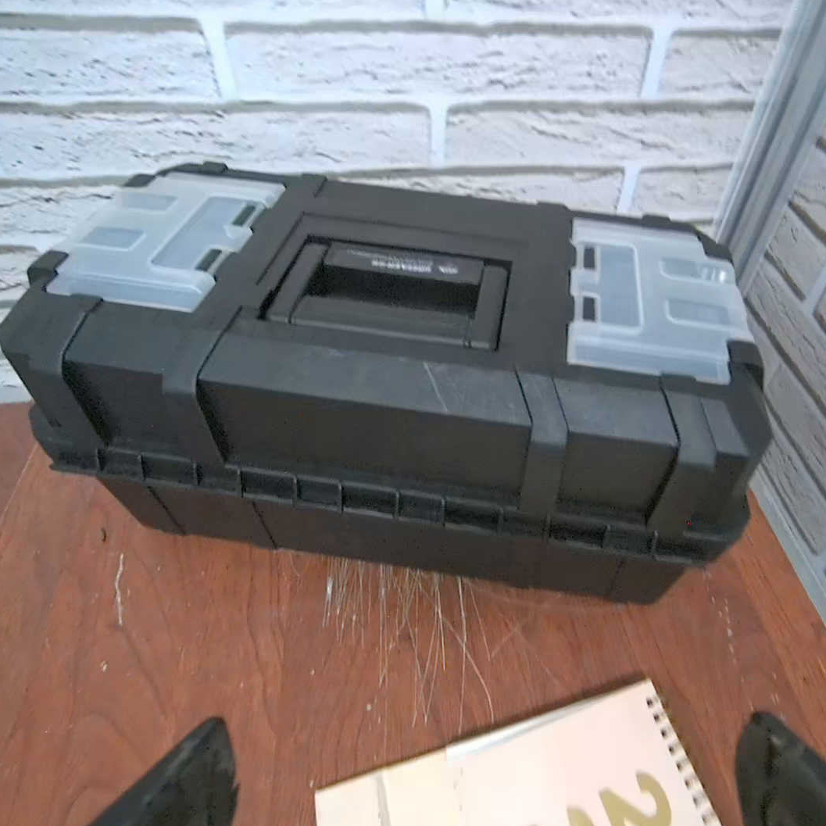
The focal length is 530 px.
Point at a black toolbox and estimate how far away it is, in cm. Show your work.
Location: (383, 374)
Edges: (10, 313), (768, 429)
Size in pixels = √((768 - 10)² + (429 - 313)²) = 767 px
True size ≈ 38.3 cm
Distance = focal length × true size / size in pixels = 530 × 38.3 / 767 = 26.5 cm
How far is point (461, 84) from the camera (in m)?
0.376
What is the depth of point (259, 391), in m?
0.252
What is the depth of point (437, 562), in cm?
36.2
